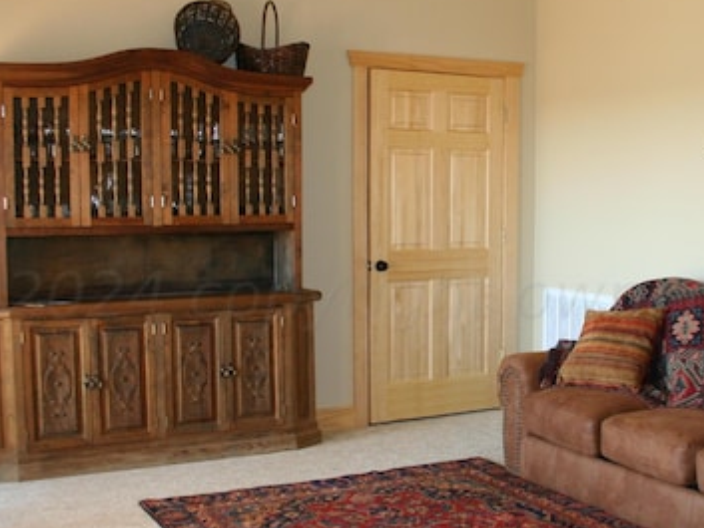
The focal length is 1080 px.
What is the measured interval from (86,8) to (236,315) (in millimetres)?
1729

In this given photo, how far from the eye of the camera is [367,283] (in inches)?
253

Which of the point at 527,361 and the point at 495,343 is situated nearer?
the point at 527,361

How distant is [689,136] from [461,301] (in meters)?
1.83

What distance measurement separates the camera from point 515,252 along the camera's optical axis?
6.82 meters

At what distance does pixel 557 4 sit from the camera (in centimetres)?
660

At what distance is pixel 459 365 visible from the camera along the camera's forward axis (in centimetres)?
671

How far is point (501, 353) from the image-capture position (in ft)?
22.4

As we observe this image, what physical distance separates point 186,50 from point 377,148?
1306 millimetres

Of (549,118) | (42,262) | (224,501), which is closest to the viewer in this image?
(224,501)

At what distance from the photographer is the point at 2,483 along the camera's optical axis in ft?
16.9

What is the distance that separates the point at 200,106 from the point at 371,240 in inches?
54.4

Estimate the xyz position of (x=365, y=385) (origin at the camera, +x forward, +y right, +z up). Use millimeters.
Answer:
(6433, 85, -727)

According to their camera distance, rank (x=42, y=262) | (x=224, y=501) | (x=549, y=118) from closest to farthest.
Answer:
1. (x=224, y=501)
2. (x=42, y=262)
3. (x=549, y=118)

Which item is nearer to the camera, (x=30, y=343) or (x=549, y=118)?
(x=30, y=343)

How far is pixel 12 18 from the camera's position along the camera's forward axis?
554 centimetres

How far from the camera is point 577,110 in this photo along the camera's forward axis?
21.1ft

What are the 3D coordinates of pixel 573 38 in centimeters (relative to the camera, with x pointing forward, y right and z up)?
(647, 134, 137)

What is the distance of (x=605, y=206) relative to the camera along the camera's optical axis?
6194 mm

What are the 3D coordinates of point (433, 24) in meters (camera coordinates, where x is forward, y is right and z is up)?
(6.50, 0.49, 1.44)

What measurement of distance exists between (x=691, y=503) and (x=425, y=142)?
10.3 feet

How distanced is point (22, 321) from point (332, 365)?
6.13 ft

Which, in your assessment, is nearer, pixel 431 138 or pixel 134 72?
pixel 134 72
